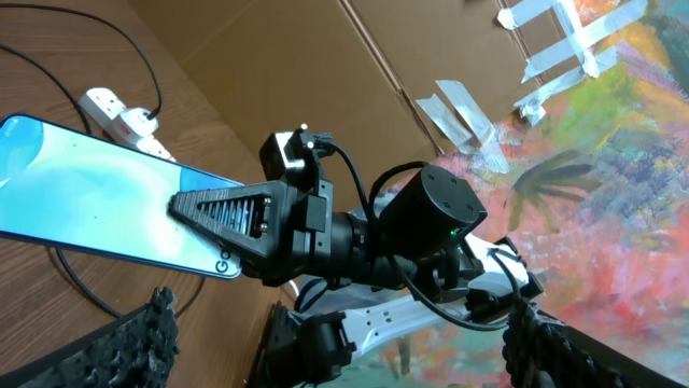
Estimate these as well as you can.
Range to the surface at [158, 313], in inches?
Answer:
3.4 in
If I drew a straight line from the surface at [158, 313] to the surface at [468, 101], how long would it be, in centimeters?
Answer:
96.7 cm
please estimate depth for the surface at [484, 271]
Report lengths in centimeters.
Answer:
40.9 cm
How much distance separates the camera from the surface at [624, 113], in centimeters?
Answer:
94.5 cm
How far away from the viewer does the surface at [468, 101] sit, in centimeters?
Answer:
93.4 cm
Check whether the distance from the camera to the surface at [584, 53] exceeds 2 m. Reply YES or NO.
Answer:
NO
